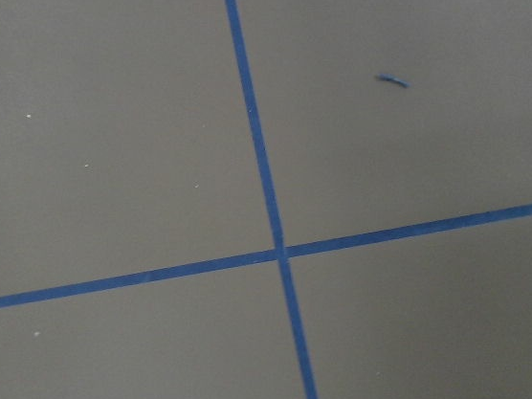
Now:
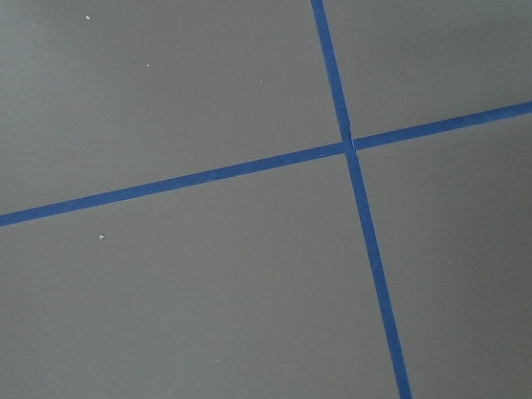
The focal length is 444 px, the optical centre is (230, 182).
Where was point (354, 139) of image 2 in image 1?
[286, 246]
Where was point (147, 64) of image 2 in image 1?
[88, 164]
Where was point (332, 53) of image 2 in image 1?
[267, 160]
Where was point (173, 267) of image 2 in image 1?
[105, 367]
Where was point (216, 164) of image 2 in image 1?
[151, 265]
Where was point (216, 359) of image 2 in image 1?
out of view
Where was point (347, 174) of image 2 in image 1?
[279, 281]
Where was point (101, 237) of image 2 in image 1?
[36, 334]
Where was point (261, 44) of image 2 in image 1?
[199, 149]
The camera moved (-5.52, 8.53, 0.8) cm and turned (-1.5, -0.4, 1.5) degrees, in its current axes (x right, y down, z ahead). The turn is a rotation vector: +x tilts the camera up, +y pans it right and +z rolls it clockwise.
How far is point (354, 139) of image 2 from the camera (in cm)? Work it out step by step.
Same point in image 1: (286, 246)
Lens distortion: small
Corrected for the turn = (286, 246) rotated by (1.5, 0.4, -1.5) degrees = (290, 233)
Parallax in y = 233 - 139 = 94 px
Pixels from centre = 233 - 182 = 51 px
Depth = (focal length · move down - pixels from centre · move ahead) / parallax = (444 · 8.53 - 51 · 0.8) / 94 = (3787.32 - 40.8) / 94 = 3746.52 / 94 = 39.9 cm
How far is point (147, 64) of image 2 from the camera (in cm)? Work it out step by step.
Same point in image 1: (88, 164)
Lens distortion: small
Corrected for the turn = (88, 164) rotated by (1.5, 0.4, -1.5) degrees = (91, 156)
Parallax in y = 156 - 64 = 92 px
Pixels from centre = 156 - 182 = -26 px
Depth = (focal length · move down - pixels from centre · move ahead) / parallax = (444 · 8.53 - (-26) · 0.8) / 92 = (3787.32 - (-20.8)) / 92 = 3808.12 / 92 = 41.4 cm
